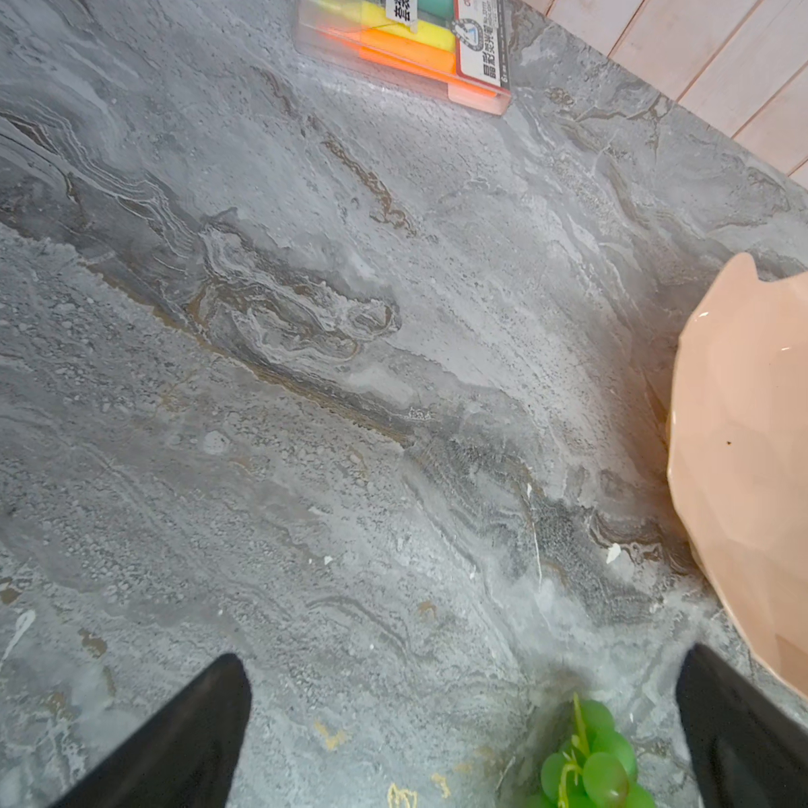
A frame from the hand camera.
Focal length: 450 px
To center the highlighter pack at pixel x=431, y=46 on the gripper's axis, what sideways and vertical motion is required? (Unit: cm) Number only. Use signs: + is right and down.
-2.0, -15.2

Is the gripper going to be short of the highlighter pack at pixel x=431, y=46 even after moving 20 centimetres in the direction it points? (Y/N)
Y

